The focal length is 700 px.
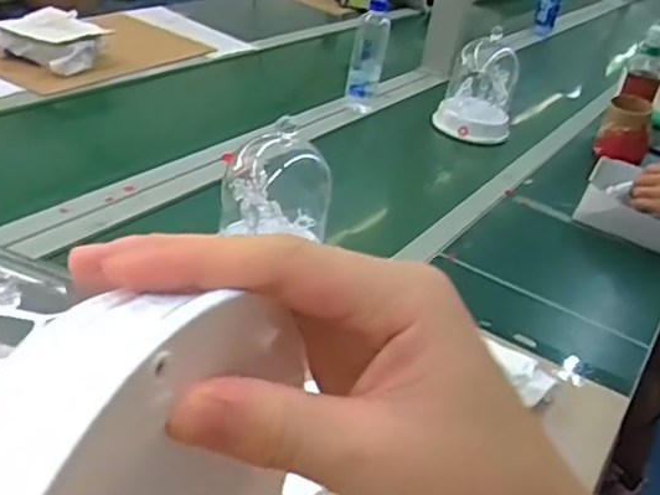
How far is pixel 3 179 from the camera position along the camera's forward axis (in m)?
1.25

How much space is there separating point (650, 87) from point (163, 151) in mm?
1008

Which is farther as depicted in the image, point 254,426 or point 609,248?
point 609,248

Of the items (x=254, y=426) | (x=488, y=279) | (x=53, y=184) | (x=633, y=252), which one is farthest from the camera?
(x=53, y=184)

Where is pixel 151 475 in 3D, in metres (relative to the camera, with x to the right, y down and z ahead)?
(-0.043, 0.055, 0.171)

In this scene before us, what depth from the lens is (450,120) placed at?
1.43 metres

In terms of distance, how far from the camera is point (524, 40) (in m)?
2.53

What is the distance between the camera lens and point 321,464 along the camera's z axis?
0.620ft

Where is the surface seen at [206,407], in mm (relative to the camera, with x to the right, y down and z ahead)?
(-31, 40, 177)

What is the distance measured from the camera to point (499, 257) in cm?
122.6

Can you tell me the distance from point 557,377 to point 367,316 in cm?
61.1

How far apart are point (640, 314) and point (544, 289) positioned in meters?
0.16

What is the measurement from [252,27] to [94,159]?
1087mm

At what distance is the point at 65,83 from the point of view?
132.9 cm

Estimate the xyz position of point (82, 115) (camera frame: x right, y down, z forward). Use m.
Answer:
(-0.461, -0.245, 1.326)

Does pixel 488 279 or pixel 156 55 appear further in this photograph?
pixel 156 55

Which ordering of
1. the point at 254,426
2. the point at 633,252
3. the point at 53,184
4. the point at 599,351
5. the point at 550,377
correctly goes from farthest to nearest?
the point at 53,184, the point at 633,252, the point at 599,351, the point at 550,377, the point at 254,426

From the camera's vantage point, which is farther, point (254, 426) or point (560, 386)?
point (560, 386)

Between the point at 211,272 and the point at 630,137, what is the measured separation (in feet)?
4.51

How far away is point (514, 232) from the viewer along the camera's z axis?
47.62 inches

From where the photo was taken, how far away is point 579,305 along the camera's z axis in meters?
1.18

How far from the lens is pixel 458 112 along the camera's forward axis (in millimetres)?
1431

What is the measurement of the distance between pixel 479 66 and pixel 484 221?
1.314 ft
